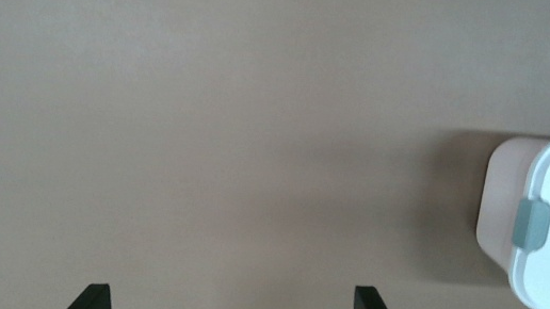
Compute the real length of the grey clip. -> about 7.0 centimetres
